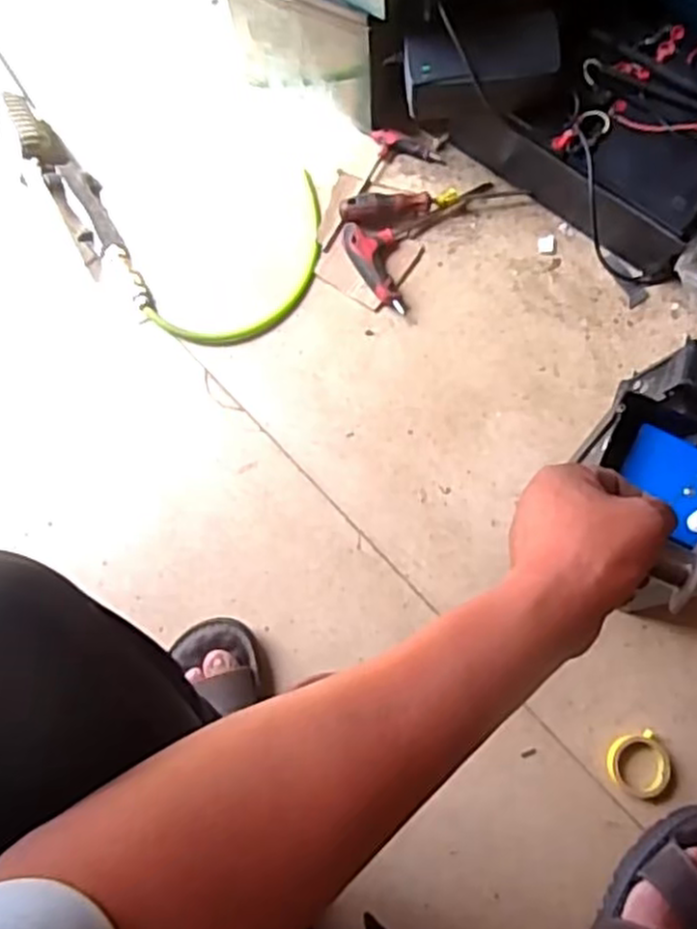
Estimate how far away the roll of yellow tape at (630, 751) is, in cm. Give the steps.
Opposite edges: (647, 728), (647, 802)
Actual size across the view ≈ 7.3 cm
Size in the image = 802 - 728 = 74 px
Focal length ≈ 740 px
Depth = focal length · actual size / size in the image = 740 · 7.3 / 74 = 73.0 cm
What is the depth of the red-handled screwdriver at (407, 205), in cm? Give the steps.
Opposite edges: (340, 204), (485, 192)
Actual size across the view ≈ 17.2 cm
Size in the image = √((485 - 340)² + (204 - 192)²) = 145 px
Depth = focal length · actual size / size in the image = 740 · 17.2 / 145 = 87.8 cm
